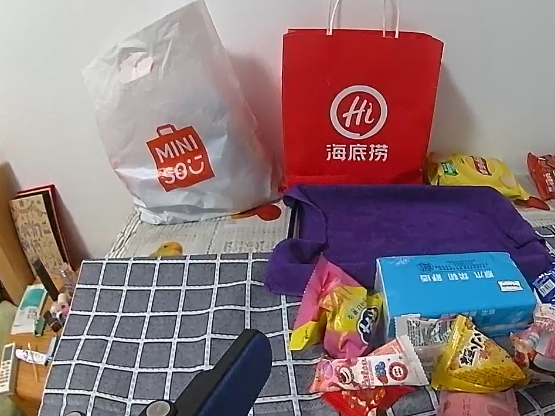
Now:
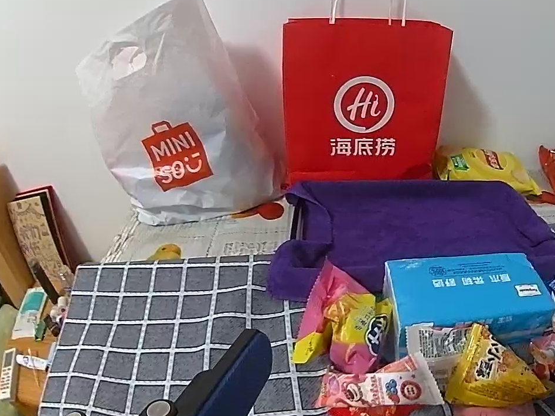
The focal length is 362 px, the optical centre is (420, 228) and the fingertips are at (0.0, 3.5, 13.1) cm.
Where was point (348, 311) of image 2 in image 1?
[341, 301]
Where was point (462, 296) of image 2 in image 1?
[448, 290]
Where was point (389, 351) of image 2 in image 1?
[379, 340]
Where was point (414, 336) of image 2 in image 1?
[402, 325]
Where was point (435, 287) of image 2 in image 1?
[422, 282]
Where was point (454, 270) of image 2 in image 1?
[441, 266]
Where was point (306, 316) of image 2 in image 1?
[302, 308]
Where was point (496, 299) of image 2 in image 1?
[479, 293]
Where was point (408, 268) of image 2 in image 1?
[397, 264]
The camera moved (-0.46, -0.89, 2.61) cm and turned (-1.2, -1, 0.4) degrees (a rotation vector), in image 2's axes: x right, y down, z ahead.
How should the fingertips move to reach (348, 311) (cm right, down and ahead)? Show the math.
In image 1: (341, 301)
Lens distortion: small
With the camera's turn undone = (341, 301) rotated by (1.2, 1, -0.4) degrees = (348, 293)
Shift in y = 293 - 311 = -18 px
Pixels from centre = 293 - 228 = 65 px
Depth = (focal length * move down - pixels from centre * move ahead) / shift = (362 * (-0.89) - 65 * 2.61) / (-18) = (-322.18 - 169.65) / (-18) = -491.83 / (-18) = 27.3 cm
Right of the camera ≈ -5.6 cm
Down from the camera ≈ 6.5 cm
Offset = (right, down, depth) - fingertips = (-5.6, 6.5, 27.3) - (0.0, 3.5, 13.1) = (-5.6, 3.0, 14.2) cm
If I closed now, would that point be between the fingertips? no
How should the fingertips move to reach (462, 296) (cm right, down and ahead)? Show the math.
In image 1: (448, 290)
Lens distortion: small
With the camera's turn undone = (448, 290) rotated by (1.2, 1, -0.4) degrees = (455, 282)
Shift in y = 282 - 296 = -14 px
Pixels from centre = 282 - 228 = 54 px
Depth = (focal length * move down - pixels from centre * move ahead) / shift = (362 * (-0.89) - 54 * 2.61) / (-14) = (-322.18 - 140.94) / (-14) = -463.12 / (-14) = 33.1 cm
Right of the camera ≈ 4.0 cm
Down from the camera ≈ 6.3 cm
Offset = (right, down, depth) - fingertips = (4.0, 6.3, 33.1) - (0.0, 3.5, 13.1) = (4.0, 2.8, 20.0) cm
If I closed now, would that point be between the fingertips? no
